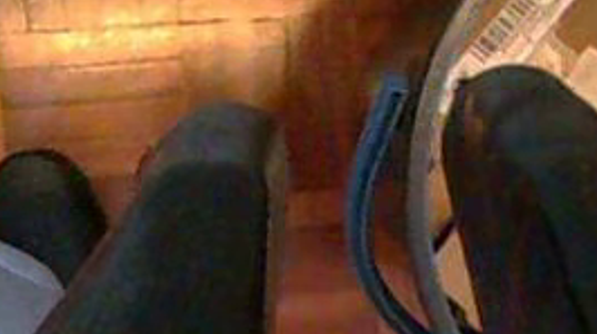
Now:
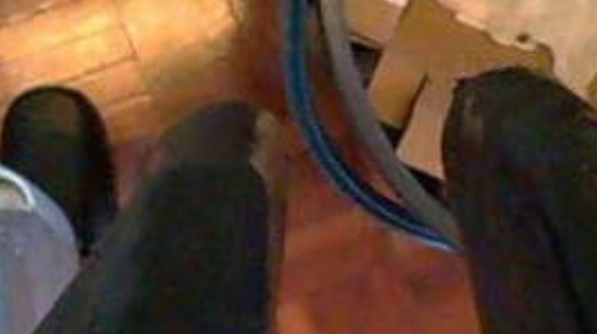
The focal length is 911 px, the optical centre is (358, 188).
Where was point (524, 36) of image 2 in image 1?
hidden
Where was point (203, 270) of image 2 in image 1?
on the gripper
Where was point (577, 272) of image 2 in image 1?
on the gripper
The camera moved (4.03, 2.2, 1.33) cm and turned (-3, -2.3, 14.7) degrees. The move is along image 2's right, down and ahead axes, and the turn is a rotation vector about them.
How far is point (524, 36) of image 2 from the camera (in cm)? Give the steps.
Match in image 1: hidden, so can't triangulate
Depth by eye ~ 48.7 cm
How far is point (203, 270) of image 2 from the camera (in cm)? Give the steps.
Match in image 1: it moves with the camera, so can't triangulate
Depth by eye ~ 6.4 cm
